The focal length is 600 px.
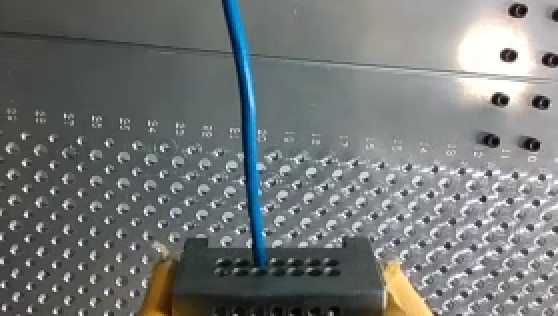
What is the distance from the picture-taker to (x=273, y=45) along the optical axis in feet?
1.40

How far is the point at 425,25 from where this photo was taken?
0.42 meters

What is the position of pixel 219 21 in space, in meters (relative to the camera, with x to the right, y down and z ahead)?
(-0.041, -0.094, 0.421)

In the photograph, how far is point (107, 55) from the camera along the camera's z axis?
42.4cm

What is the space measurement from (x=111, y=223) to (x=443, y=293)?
0.872ft

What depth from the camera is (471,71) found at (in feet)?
1.42

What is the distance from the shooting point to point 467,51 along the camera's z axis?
0.43 m

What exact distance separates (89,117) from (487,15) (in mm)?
288

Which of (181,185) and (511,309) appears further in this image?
(511,309)

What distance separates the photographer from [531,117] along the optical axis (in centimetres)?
44.3

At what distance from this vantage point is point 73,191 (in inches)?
17.60

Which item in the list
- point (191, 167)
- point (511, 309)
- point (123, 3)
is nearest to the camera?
point (123, 3)

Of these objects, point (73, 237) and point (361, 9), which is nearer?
point (361, 9)

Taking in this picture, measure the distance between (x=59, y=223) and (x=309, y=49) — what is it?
22.7 centimetres

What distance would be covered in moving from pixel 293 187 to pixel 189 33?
0.13m

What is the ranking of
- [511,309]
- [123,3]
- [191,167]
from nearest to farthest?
[123,3] < [191,167] < [511,309]

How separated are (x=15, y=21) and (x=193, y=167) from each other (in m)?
0.16

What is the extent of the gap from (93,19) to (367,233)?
0.825 ft

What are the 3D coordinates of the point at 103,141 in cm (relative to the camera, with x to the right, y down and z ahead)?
(-12.8, -1.2, 43.9)

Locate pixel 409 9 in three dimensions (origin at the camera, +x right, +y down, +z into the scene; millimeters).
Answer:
(89, -101, 422)

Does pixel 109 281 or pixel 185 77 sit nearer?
pixel 185 77

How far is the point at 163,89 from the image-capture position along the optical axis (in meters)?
0.43

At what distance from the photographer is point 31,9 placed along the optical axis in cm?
41.6
